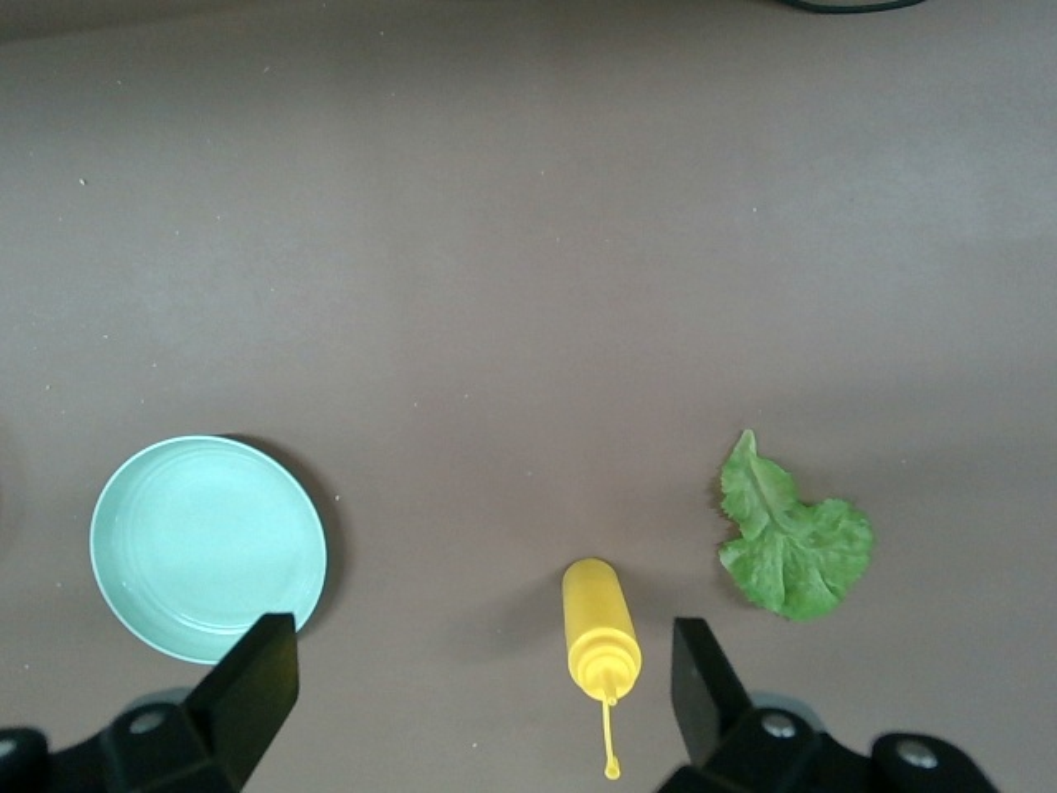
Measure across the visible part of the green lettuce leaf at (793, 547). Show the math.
True size ≈ 13.6 cm
Opposite edges: (723, 495), (847, 588)
Size in pixels = √((847 - 723)² + (588 - 495)²) = 155 px
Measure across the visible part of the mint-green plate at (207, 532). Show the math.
True size ≈ 19.3 cm
Opposite edges: (101, 587), (309, 501)
Size in pixels = √((309 - 101)² + (587 - 501)²) = 225 px
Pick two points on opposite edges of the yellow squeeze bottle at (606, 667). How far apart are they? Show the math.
True size ≈ 4.5 cm
Opposite edges: (570, 671), (640, 665)
Size in pixels = √((640 - 570)² + (671 - 665)²) = 70 px
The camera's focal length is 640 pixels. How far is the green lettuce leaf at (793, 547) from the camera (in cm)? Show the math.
Depth = focal length · true size / size in pixels = 640 · 13.6 / 155 = 56.2 cm
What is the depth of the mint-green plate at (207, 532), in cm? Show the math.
Depth = focal length · true size / size in pixels = 640 · 19.3 / 225 = 54.9 cm
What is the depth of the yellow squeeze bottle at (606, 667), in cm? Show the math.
Depth = focal length · true size / size in pixels = 640 · 4.5 / 70 = 41.1 cm
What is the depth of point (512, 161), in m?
0.51
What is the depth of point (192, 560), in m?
0.55
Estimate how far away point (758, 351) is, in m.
0.52
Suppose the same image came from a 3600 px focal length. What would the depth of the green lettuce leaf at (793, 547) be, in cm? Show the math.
Depth = focal length · true size / size in pixels = 3600 · 13.6 / 155 = 315.9 cm
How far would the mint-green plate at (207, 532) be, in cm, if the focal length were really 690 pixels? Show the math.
Depth = focal length · true size / size in pixels = 690 · 19.3 / 225 = 59.2 cm
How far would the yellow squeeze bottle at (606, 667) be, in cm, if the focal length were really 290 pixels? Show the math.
Depth = focal length · true size / size in pixels = 290 · 4.5 / 70 = 18.6 cm
